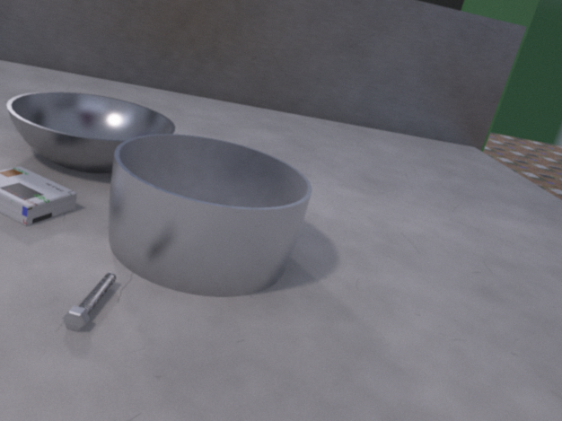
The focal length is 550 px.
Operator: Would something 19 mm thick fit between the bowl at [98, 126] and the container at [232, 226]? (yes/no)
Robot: Yes
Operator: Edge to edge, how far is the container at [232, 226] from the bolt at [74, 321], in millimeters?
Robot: 16
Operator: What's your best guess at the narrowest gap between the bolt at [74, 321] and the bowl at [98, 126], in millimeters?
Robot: 124
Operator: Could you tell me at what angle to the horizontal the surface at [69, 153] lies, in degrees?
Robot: 57
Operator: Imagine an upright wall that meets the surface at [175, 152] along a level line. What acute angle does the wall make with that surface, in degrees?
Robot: 1
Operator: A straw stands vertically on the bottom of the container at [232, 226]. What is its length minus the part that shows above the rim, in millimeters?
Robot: 48
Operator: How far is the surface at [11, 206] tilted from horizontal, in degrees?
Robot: 89
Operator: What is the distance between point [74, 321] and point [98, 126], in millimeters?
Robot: 269
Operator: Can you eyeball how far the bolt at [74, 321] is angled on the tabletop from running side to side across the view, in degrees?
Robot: 84
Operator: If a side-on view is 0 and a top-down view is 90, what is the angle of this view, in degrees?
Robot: 22
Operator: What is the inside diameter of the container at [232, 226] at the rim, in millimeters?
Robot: 113
